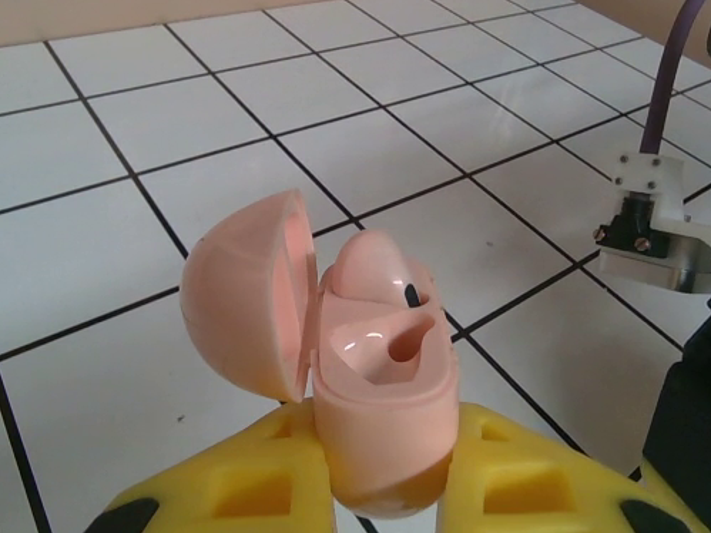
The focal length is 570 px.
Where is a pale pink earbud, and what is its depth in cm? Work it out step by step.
Position in the image: (371, 272)
Edge pixels: (336, 260), (410, 271)
Span in the image = √((410 - 336)² + (271 - 260)²) = 75 px
Actual span ≈ 1.2 cm
Distance = focal length · actual span / span in the image = 570 · 1.2 / 75 = 9.1 cm
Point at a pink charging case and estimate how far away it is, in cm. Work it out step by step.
Position in the image: (270, 327)
Edge pixels: (225, 220), (449, 456)
Span in the image = √((449 - 225)² + (456 - 220)²) = 325 px
Actual span ≈ 4.7 cm
Distance = focal length · actual span / span in the image = 570 · 4.7 / 325 = 8.2 cm
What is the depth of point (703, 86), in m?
0.576
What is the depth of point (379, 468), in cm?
7.2
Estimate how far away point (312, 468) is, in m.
0.069
